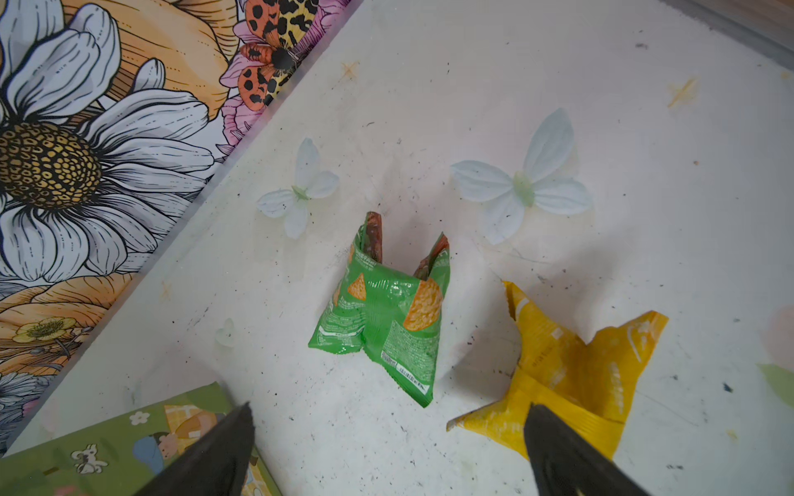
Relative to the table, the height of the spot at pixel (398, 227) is 0.0 centimetres.
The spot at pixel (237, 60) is 4.6 centimetres above the table.
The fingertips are 16.4 centimetres off the table.
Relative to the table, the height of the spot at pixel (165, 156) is 4.7 centimetres.
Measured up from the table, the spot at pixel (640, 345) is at 6.7 centimetres.
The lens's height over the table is 25.7 centimetres.
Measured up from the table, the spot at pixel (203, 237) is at 0.0 centimetres.
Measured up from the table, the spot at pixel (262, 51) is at 3.0 centimetres.
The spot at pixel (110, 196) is 7.0 centimetres above the table.
